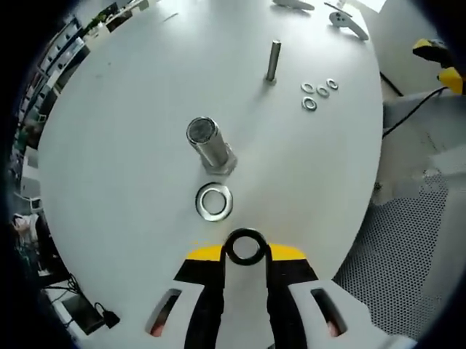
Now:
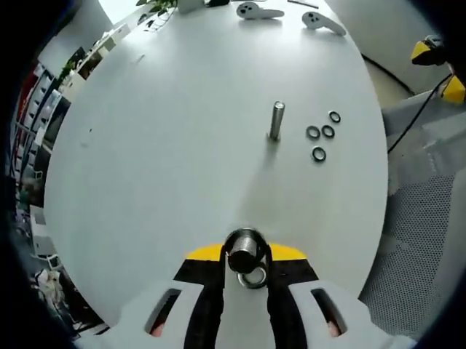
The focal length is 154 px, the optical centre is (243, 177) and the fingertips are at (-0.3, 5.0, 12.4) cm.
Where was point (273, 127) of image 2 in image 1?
[270, 65]
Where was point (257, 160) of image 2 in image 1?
[249, 93]
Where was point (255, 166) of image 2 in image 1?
[246, 97]
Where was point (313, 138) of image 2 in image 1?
[307, 92]
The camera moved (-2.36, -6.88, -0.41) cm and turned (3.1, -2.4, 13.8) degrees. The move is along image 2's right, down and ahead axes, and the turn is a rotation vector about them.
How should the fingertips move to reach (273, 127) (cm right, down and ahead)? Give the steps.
Match in image 1: (270, 65)
Lens distortion: too large to triangulate
Depth by eye ~ 14.7 cm
Right of the camera ~ 3.0 cm
Down from the camera ~ -5.0 cm
Offset = (right, down, depth) - fingertips = (3.0, -5.0, 14.7) - (-0.3, 5.0, 12.4) = (3.3, -10.0, 2.3) cm
If I closed now, would that point be between the fingertips? no
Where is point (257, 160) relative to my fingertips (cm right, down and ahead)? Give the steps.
Match in image 1: (249, 93)
Lens distortion: too large to triangulate
Depth by eye ~ 17.0 cm
Right of the camera = (x - centre x) * depth / focal length = (257 - 243) * 17.0 / 154 = 1.5 cm
Down from the camera = (y - centre y) * depth / focal length = (160 - 177) * 17.0 / 154 = -1.9 cm
Offset = (right, down, depth) - fingertips = (1.5, -1.9, 17.0) - (-0.3, 5.0, 12.4) = (1.8, -6.9, 4.6) cm
If I closed now, would that point be between the fingertips? no
